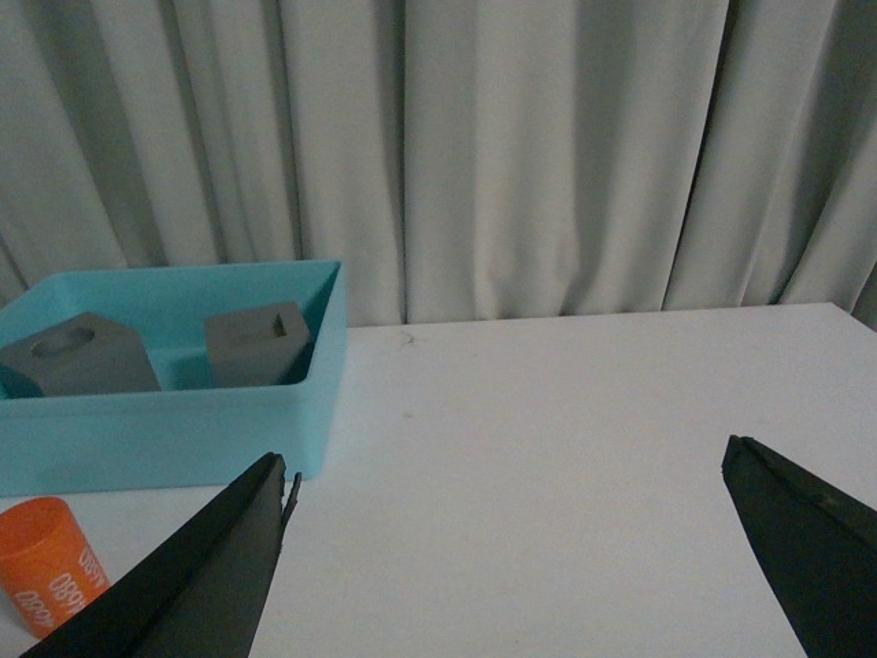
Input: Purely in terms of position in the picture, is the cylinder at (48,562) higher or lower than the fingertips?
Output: In the picture, the cylinder at (48,562) appears lower than the fingertips.
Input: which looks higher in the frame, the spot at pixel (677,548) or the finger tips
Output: In the frame, the finger tips appear higher than the spot at pixel (677,548).
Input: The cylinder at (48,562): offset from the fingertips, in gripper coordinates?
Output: Move 0.236 m to the left, 0.203 m down and 0.130 m forward.
